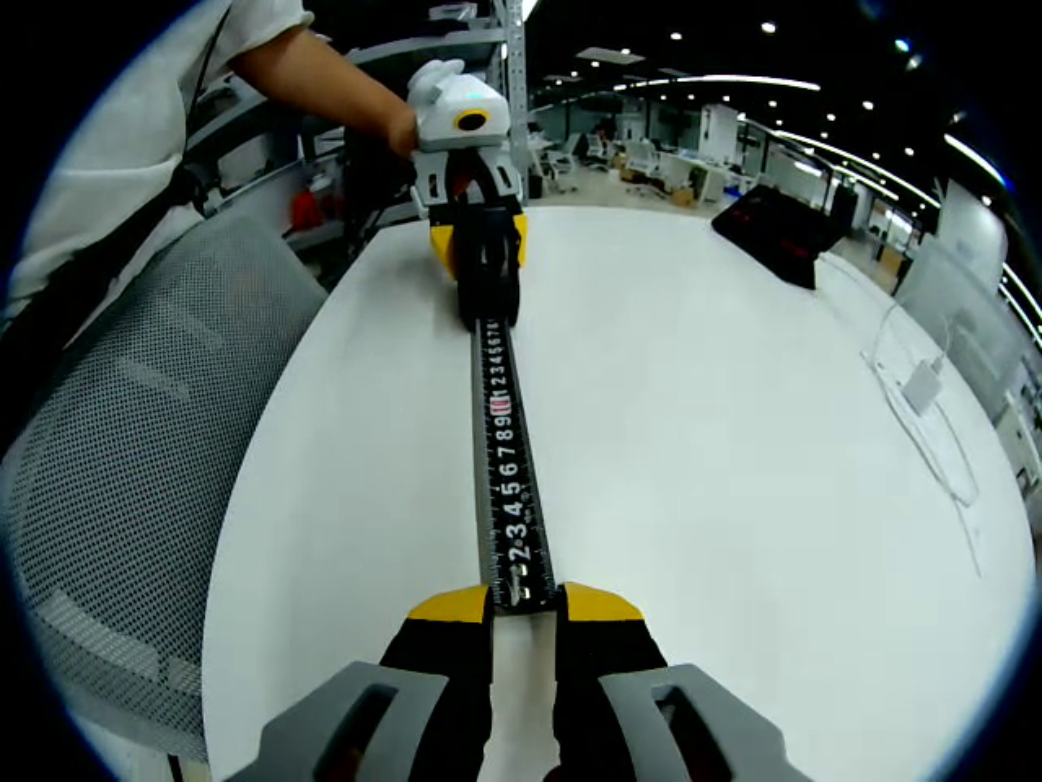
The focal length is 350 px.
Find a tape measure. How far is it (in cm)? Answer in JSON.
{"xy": [515, 553], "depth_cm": 12.5}
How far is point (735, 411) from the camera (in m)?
0.18
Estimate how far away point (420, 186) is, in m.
0.24
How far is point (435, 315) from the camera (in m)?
0.25
